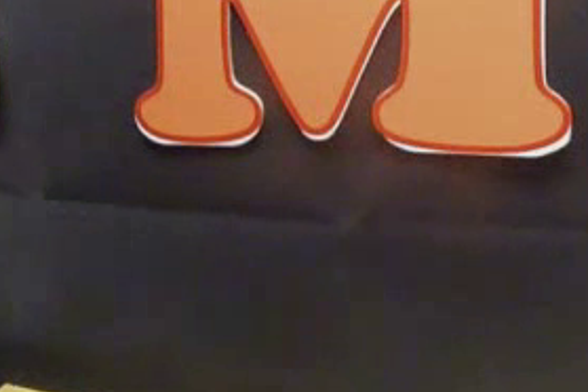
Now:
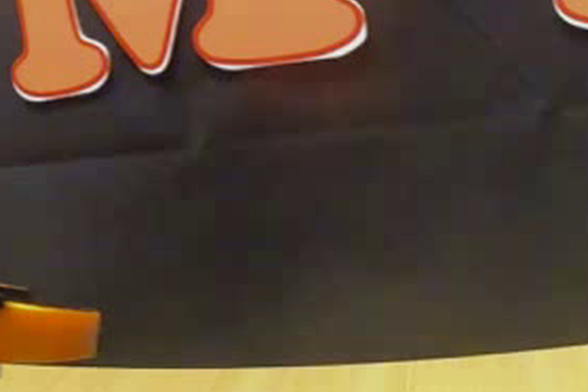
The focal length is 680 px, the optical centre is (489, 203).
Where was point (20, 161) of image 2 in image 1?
[123, 201]
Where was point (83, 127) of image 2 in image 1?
[211, 179]
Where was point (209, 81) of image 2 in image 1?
[378, 156]
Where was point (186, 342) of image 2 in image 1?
out of view
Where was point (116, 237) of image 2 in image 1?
[227, 297]
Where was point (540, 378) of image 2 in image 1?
out of view
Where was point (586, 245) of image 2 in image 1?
out of view
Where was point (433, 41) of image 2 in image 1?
out of view
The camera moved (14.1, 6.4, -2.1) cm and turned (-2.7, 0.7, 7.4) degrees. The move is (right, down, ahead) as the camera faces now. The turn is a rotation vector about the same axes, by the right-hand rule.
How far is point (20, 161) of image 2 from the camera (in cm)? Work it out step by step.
Match in image 1: (123, 201)
Lens distortion: too large to triangulate
Estimated depth ≈ 57.0 cm
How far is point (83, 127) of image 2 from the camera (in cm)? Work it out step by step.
Match in image 1: (211, 179)
Lens distortion: too large to triangulate
Estimated depth ≈ 55.5 cm
